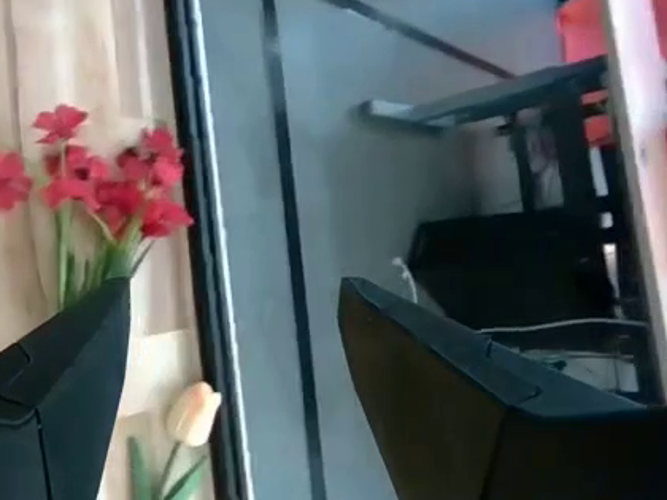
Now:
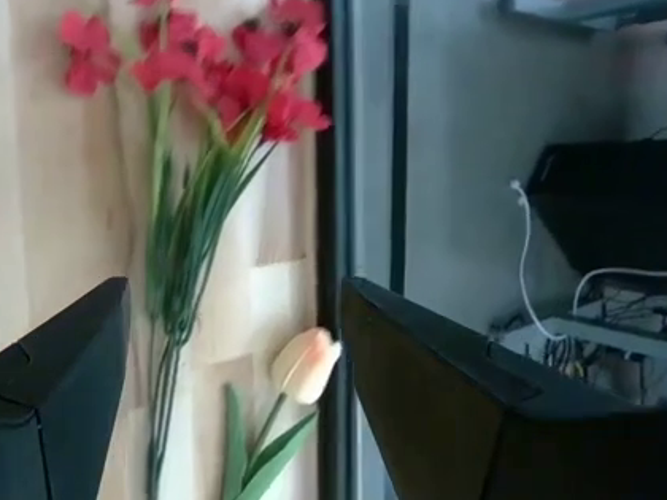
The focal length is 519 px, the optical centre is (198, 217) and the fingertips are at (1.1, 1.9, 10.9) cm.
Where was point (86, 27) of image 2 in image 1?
[4, 162]
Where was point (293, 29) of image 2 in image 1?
[155, 159]
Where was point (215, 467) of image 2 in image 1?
out of view
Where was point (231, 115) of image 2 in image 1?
[116, 220]
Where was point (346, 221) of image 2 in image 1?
[217, 295]
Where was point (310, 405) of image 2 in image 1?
[200, 448]
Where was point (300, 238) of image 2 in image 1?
[182, 312]
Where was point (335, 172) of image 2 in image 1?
[204, 256]
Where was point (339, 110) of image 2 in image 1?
[202, 209]
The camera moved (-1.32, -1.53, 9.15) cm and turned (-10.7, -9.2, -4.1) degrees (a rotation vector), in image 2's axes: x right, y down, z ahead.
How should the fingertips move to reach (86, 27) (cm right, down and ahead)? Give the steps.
Same point in image 1: (4, 162)
Lens distortion: small
Corrected for the turn = (4, 162) rotated by (10.7, 9.2, 4.1) degrees = (97, 55)
Parallax in y = 55 - 27 = 28 px
Pixels from centre = 55 - 217 = -162 px
Depth = (focal length * move down - pixels from centre * move ahead) / parallax = (519 * (-1.53) - (-162) * 9.15) / 28 = (-794.07 - (-1482.3)) / 28 = 688.23 / 28 = 24.6 cm
Right of the camera = (x - centre x) * depth / focal length = (86 - 198) * 24.6 / 519 = -5.3 cm
Down from the camera = (y - centre y) * depth / focal length = (27 - 217) * 24.6 / 519 = -9.0 cm
From the fingertips = (right, down, depth) - fingertips = (-5.3, -9.0, 24.6) - (1.1, 1.9, 10.9) = (-6.4, -10.9, 13.7) cm
Would the fingertips close on that exact spot? no
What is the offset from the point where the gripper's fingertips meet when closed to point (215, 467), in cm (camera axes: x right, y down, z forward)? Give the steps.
Same point in image 1: out of view, so can't triangulate
Estimated depth ~ 31.0 cm
Right of the camera ~ 1.0 cm
Down from the camera ~ 15.1 cm
From the fingertips = (right, down, depth) - fingertips = (1.0, 15.1, 31.0) - (1.1, 1.9, 10.9) = (-0.1, 13.2, 20.1) cm
Would the fingertips close on that exact spot? no
